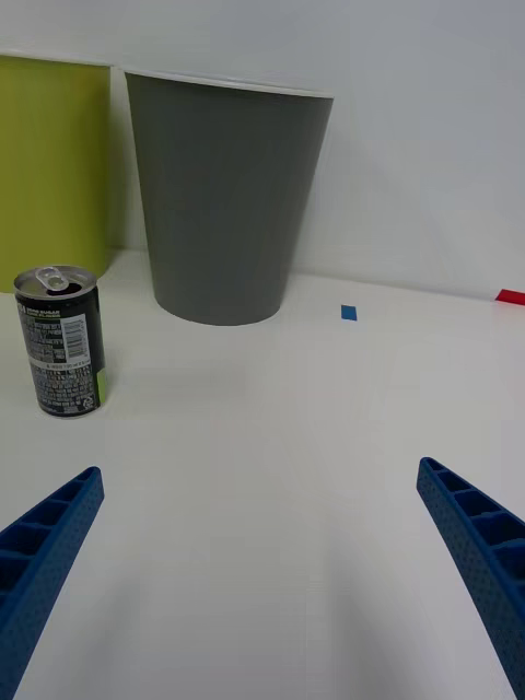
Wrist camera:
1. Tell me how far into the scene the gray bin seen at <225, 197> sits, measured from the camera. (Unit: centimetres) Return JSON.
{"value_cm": 38.5}
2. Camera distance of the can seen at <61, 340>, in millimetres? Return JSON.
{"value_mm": 285}
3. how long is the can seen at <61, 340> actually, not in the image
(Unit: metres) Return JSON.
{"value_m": 0.110}
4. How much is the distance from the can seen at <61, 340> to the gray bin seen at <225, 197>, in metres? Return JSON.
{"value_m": 0.194}
